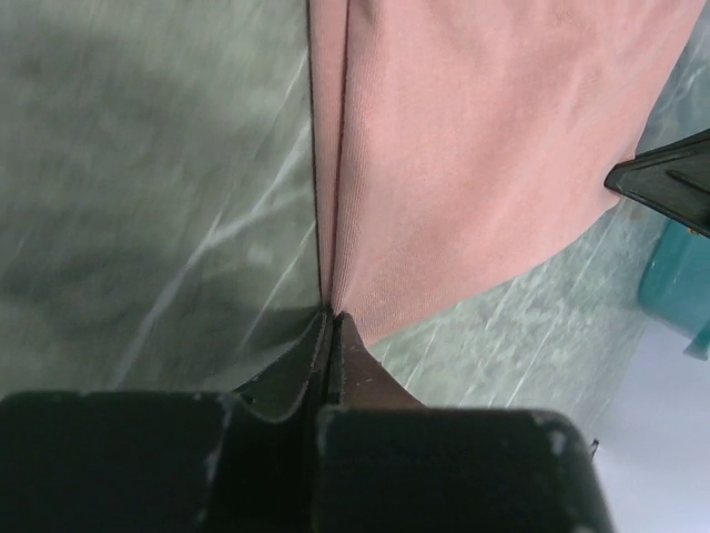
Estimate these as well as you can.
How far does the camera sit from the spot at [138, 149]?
Depth: 9.4 cm.
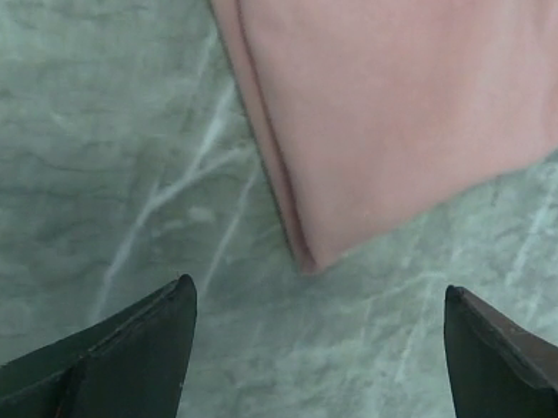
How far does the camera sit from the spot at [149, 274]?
Depth: 18.4 cm.
